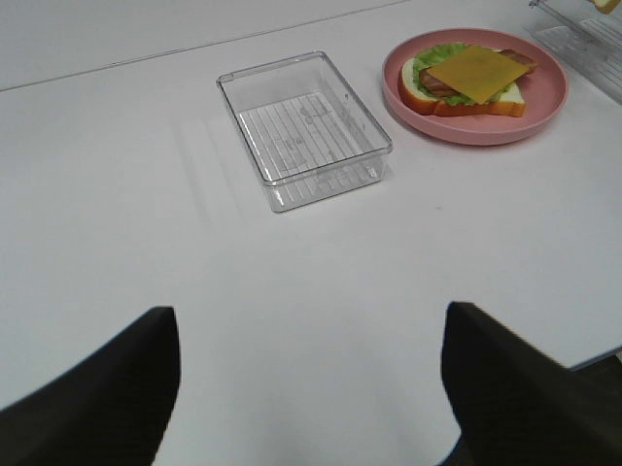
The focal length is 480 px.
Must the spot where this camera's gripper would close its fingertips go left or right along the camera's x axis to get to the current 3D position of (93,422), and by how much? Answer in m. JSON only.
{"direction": "left", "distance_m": 0.034}

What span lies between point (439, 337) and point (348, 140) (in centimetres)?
25.0

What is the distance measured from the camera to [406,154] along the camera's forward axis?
52.3 cm

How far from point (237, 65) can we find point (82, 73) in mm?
210

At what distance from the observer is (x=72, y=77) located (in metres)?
0.650

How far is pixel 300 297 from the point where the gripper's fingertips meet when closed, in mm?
293

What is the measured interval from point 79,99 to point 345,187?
1.223ft

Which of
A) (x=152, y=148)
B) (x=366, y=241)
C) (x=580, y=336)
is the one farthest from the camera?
(x=152, y=148)

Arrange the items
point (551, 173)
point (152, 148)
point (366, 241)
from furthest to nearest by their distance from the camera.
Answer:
point (152, 148) > point (551, 173) > point (366, 241)

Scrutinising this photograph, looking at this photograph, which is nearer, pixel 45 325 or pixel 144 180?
pixel 45 325

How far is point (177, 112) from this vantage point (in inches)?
23.24

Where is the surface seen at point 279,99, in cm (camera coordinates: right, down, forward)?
(-3.7, -14.0, 59.7)

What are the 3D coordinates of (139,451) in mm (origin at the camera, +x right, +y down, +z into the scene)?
(-33, 47, 95)

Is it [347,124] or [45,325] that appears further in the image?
[347,124]

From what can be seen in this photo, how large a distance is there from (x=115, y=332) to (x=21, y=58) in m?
0.494

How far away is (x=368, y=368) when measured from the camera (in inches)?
14.43

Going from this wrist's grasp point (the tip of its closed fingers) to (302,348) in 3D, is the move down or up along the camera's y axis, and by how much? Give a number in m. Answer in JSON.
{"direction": "down", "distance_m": 0.076}

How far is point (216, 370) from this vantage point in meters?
0.370

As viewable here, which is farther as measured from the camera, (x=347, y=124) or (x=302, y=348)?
(x=347, y=124)

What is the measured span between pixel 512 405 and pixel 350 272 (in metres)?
0.340

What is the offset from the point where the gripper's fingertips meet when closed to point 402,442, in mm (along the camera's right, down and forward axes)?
(64, 126, 210)

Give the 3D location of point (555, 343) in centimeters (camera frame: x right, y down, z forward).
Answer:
(19.1, 10.2, 37.5)

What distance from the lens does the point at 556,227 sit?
44.9cm

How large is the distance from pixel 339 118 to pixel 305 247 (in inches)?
7.57

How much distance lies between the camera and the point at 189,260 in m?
0.440

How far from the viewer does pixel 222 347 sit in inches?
15.07

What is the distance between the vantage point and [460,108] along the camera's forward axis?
0.545 m
